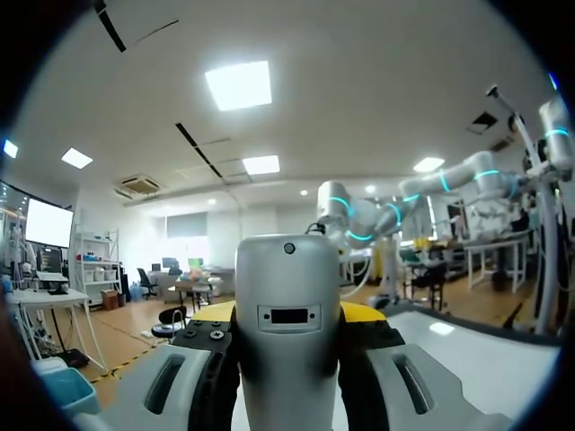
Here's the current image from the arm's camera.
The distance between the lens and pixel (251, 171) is 3.4m.
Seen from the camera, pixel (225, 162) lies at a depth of 3.0m.
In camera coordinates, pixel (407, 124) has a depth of 2.2m.
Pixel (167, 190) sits 3.7m from the camera.
